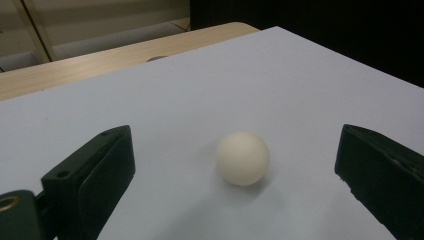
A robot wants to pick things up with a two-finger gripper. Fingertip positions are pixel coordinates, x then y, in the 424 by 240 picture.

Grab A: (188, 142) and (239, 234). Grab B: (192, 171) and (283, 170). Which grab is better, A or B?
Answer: B

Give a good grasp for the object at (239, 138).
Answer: [[201, 172], [273, 165]]

